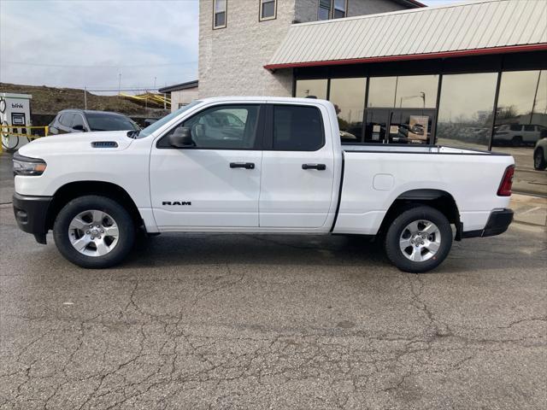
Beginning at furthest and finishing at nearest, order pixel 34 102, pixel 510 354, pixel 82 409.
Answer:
pixel 34 102 > pixel 510 354 > pixel 82 409

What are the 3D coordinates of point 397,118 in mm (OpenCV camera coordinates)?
(3657, -2569, 13383)

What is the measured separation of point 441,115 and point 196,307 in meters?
10.6

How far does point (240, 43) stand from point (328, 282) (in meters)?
14.3

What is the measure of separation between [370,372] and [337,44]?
1225 centimetres

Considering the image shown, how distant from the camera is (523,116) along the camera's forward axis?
11078 millimetres

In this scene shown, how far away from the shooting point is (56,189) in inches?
190

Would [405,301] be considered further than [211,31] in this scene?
No

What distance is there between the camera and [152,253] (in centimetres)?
577

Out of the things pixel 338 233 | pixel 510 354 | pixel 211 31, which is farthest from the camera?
pixel 211 31

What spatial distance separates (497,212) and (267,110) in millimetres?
2913

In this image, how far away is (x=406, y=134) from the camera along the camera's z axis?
13.3m

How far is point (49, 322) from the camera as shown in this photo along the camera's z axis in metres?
3.79

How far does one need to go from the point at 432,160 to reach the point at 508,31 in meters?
7.61

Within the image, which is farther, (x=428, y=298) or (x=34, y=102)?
(x=34, y=102)

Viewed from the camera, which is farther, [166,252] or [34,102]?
[34,102]

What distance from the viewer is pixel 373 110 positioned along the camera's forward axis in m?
13.7

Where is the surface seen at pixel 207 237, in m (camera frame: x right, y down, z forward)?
(-0.97, 0.47, 6.64)

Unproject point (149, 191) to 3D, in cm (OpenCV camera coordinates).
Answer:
(-134, -14, 490)

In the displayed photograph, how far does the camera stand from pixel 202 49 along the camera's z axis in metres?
19.0

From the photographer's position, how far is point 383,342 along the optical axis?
3631mm

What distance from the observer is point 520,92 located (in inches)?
434

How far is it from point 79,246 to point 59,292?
68cm
